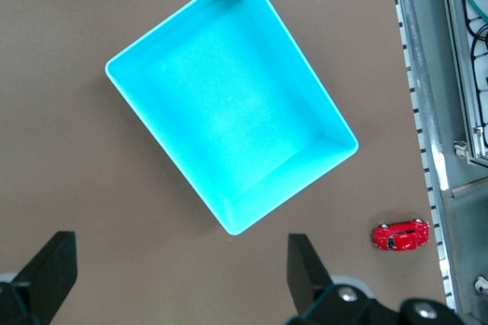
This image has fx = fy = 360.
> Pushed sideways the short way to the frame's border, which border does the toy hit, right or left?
right
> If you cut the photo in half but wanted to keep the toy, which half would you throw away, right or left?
left
